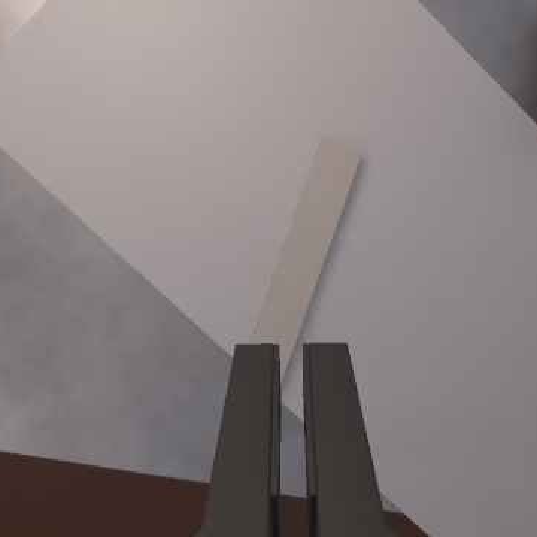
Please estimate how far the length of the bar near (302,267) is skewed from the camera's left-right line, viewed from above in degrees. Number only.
71
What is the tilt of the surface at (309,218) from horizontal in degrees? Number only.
0
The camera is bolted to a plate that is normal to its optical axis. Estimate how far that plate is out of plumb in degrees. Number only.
86
